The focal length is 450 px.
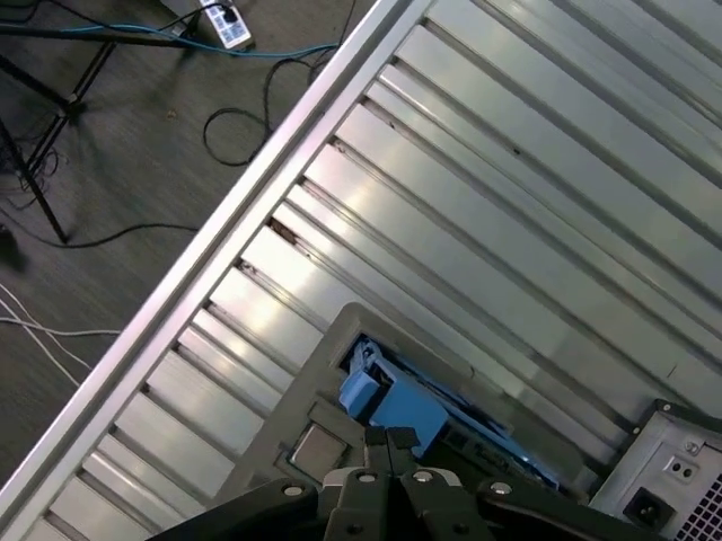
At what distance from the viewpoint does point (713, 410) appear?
0.346 metres

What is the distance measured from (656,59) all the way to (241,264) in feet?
1.215

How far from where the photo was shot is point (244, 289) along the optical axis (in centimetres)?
34.5

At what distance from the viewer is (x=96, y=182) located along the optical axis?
1186mm

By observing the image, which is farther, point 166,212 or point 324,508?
point 166,212

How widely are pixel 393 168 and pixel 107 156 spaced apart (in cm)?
111.5

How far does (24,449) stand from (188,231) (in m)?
0.723

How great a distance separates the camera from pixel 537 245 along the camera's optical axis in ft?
1.146

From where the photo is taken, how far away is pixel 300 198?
1.143 ft

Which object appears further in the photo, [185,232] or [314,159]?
[185,232]

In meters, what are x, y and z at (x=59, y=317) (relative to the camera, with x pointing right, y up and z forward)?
(-0.795, -0.111, 1.178)

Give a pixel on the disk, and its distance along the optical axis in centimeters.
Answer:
[420,411], 18.5 centimeters

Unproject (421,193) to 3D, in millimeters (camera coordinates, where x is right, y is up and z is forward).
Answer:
(49, 64, 350)

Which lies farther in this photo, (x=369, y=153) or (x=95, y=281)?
(x=95, y=281)

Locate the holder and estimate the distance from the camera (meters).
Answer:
[296,397], 0.333 meters

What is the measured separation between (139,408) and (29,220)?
1126 millimetres

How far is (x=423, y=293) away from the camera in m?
0.347

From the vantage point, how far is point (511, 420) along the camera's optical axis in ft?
1.105

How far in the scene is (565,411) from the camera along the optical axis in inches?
13.61
